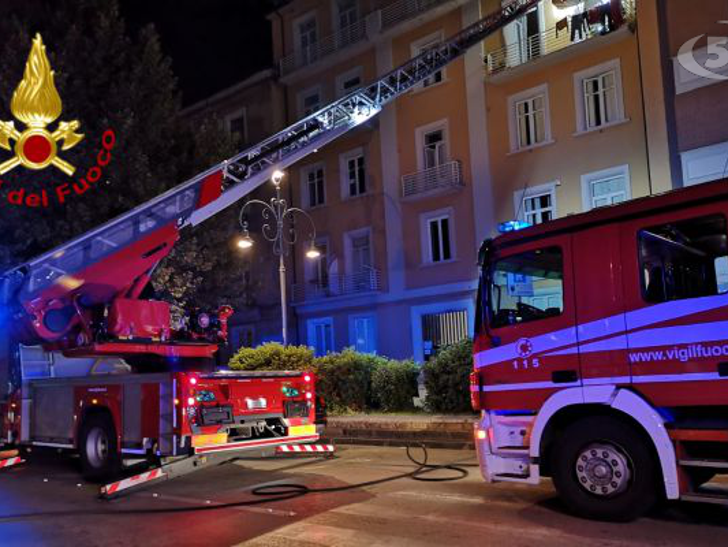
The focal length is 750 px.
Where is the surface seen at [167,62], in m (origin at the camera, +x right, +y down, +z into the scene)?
(-5.15, -5.53, 19.69)

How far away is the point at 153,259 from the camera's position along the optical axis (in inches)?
436

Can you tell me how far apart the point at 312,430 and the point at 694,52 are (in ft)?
48.6

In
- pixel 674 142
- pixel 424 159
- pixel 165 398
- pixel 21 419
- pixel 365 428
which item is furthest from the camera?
pixel 424 159

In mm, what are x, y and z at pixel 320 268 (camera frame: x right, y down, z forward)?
(-1687, -185, 29017)

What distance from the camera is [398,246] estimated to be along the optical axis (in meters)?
26.2

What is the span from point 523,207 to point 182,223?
1368 cm

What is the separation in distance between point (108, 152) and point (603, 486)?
1466cm

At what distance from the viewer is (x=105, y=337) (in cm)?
1076

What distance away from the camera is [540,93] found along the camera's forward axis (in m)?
22.7

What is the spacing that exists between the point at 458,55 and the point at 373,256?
30.0 ft

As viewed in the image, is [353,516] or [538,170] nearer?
[353,516]

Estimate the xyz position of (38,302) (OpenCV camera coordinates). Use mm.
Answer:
(-4618, 417, 10684)

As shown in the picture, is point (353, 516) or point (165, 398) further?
point (165, 398)

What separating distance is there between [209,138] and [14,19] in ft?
17.8

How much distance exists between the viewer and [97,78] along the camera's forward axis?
59.4ft

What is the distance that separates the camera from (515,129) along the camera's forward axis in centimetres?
2328

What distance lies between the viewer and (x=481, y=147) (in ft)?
78.4

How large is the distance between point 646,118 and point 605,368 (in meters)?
15.2

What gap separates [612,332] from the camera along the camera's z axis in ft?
22.3

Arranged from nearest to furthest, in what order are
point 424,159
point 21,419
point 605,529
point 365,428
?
point 605,529 < point 21,419 < point 365,428 < point 424,159

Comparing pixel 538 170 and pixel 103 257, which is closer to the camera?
pixel 103 257

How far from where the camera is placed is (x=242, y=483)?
993 centimetres
